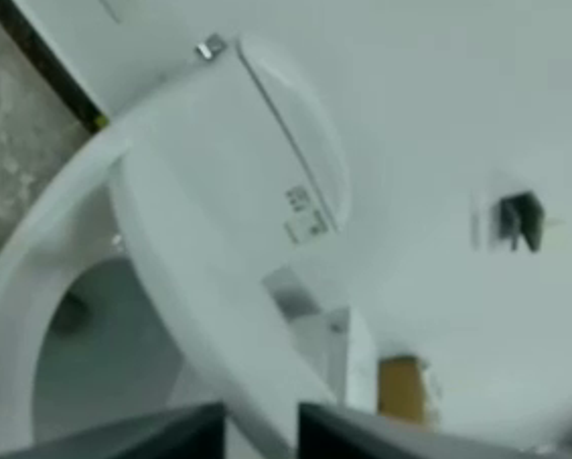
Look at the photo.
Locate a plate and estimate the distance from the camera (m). plate not found
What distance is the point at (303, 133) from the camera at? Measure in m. 0.453
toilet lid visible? yes
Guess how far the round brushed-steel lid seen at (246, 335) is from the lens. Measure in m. no round brushed-steel lid visible
